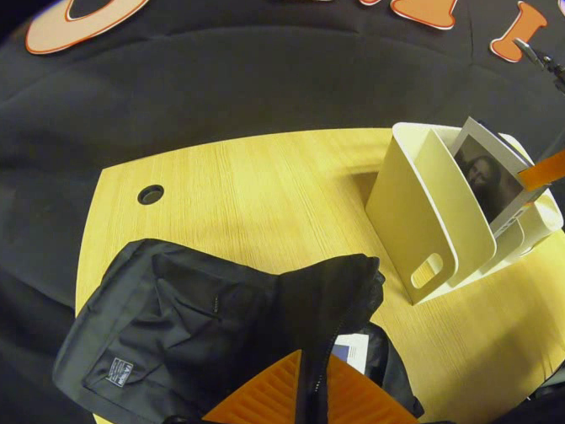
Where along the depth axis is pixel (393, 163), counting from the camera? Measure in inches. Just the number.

15.2

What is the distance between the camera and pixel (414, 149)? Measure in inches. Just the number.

16.4

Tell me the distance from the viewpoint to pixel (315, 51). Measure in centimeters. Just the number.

43.9

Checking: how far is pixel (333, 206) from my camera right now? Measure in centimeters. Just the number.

51.0

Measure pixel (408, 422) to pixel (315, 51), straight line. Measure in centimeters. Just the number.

58.3

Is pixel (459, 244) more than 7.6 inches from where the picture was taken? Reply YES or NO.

YES.

